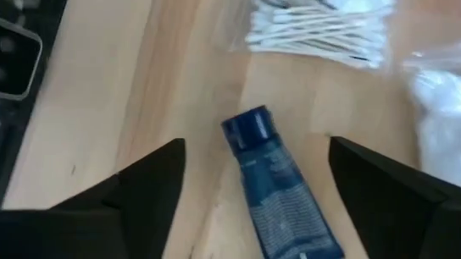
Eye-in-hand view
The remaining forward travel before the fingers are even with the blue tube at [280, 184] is 0.030m.
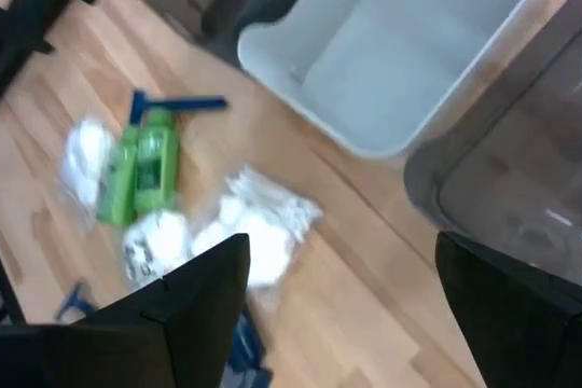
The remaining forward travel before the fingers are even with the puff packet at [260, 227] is 0.147m.
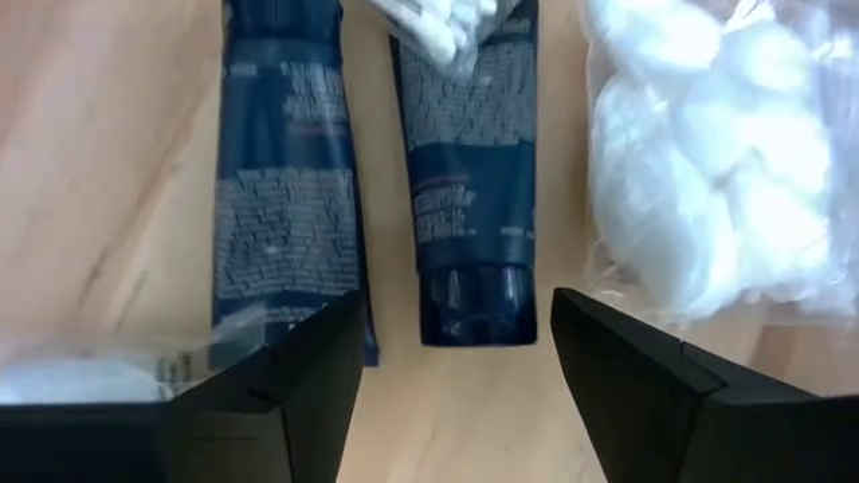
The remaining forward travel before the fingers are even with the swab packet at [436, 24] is 0.026m.
